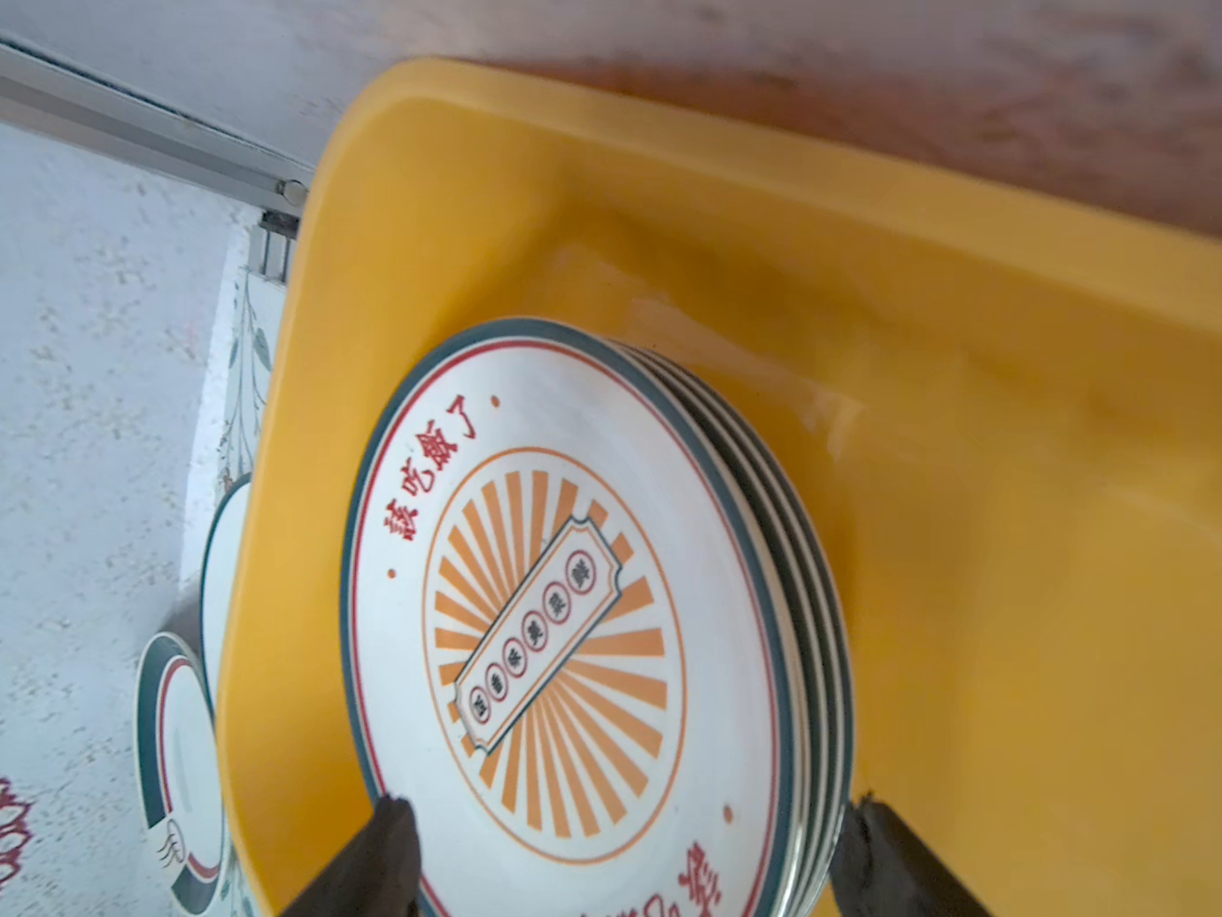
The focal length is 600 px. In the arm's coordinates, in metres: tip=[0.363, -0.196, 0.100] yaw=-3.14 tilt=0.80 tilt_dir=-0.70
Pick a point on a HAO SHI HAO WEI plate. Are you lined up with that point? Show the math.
HAO SHI HAO WEI plate: at (575, 655)
Where the gripper would land if lowered straight down: (742, 758)
Error right in the image ≈ -0.055 m
Error up in the image ≈ 0.011 m
Image right, in the arm's axes = (cos(yaw), sin(yaw)) = (cos(-3.14), sin(-3.14)) = (-1.000, -0.002)
Image up, in the arm's axes = (-sin(yaw), cos(yaw)) = (0.002, -1.000)
Move = error right × image right + error up × image up = -0.055 × (-1.000, -0.002) + 0.011 × (0.002, -1.000) = (0.055, -0.011) m
New position = tip + move = (0.363, -0.196) + (0.055, -0.011) = (0.418, -0.207) m
Distance to move = √(0.055² + (-0.011)²) = 0.056 m
Lined up (within 0.02 m)? 0.056 ≥ 0.02, so no
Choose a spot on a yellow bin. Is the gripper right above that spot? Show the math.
Yellow bin: at (1135, 448)
Where the gripper would land if lowered straight down: (742, 758)
Error right in the image ≈ 0.065 m
Error up in the image ≈ 0.059 m
Image right, in the arm's axes = (cos(yaw), sin(yaw)) = (cos(-3.14), sin(-3.14)) = (-1.000, -0.002)
Image up, in the arm's axes = (-sin(yaw), cos(yaw)) = (0.002, -1.000)
Move = error right × image right + error up × image up = 0.065 × (-1.000, -0.002) + 0.059 × (0.002, -1.000) = (-0.065, -0.059) m
New position = tip + move = (0.363, -0.196) + (-0.065, -0.059) = (0.298, -0.255) m
Distance to move = √((-0.065)² + (-0.059)²) = 0.088 m
Lined up (within 0.02 m)? 0.088 ≥ 0.02, so no
